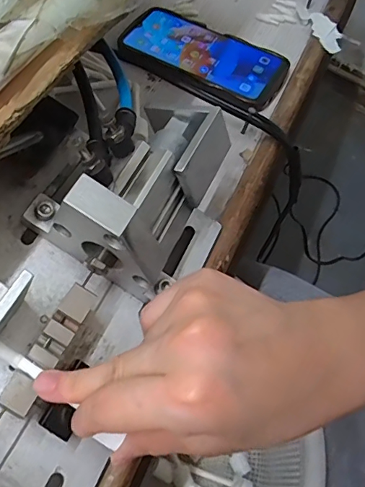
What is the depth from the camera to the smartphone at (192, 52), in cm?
47.5
